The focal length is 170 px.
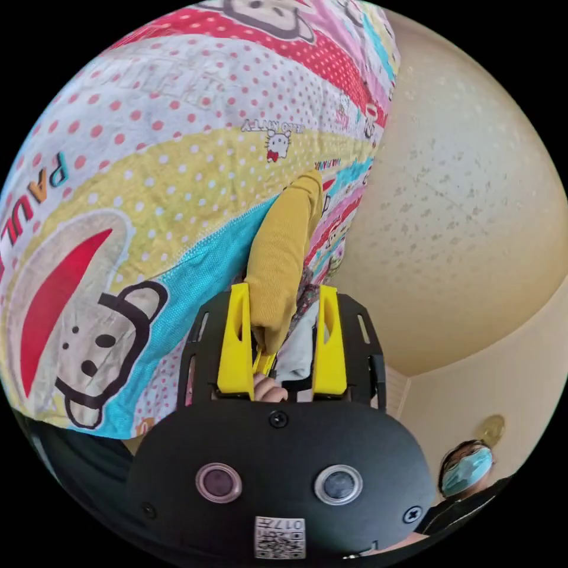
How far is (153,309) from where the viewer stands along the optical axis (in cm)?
22.1

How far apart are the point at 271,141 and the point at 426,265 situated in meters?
2.111

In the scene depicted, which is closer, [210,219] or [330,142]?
[210,219]

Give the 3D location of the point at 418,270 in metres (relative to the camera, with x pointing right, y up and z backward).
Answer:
(1.588, 0.245, -1.644)

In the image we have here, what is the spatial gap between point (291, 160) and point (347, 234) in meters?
1.780

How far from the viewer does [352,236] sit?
187.0 centimetres

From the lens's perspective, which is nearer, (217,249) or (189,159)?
(189,159)

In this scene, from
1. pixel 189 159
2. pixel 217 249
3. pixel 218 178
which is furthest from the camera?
pixel 217 249

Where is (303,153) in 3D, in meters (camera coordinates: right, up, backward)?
(0.042, 0.351, -0.343)

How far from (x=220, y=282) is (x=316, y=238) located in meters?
0.759

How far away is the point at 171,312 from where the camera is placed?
10.36 inches

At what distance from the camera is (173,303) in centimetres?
25.9

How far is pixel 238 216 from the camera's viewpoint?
0.299 metres

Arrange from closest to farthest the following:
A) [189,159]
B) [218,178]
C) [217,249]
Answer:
1. [189,159]
2. [218,178]
3. [217,249]

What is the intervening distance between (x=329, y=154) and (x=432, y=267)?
1.875 m

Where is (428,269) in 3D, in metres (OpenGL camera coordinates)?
(1.672, 0.246, -1.546)

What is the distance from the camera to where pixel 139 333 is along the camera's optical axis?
206 millimetres

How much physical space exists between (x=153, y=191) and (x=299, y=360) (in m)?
0.809

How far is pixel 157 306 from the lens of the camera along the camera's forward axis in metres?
0.228

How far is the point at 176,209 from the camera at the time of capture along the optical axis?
18.0 centimetres

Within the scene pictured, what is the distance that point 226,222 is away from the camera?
281mm

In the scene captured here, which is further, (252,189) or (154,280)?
(252,189)

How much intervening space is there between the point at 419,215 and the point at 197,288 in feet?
6.315
